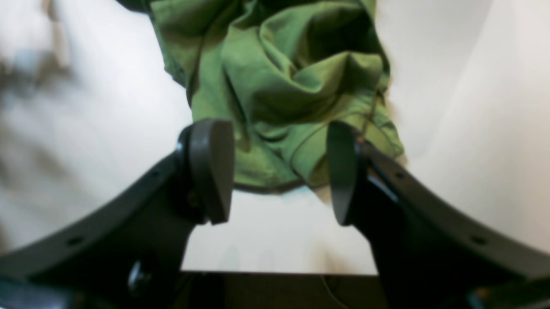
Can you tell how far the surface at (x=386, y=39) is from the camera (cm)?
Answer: 25.0
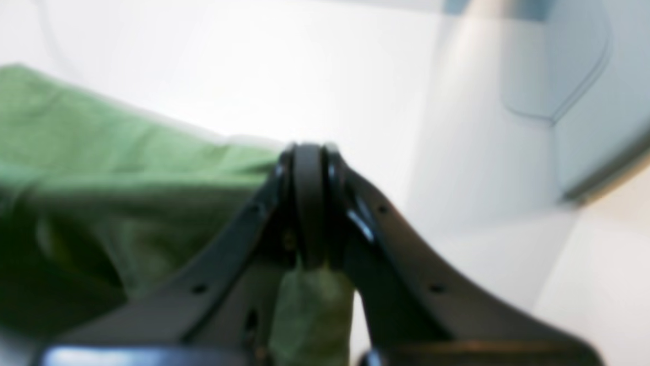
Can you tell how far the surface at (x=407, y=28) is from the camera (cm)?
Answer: 45.3
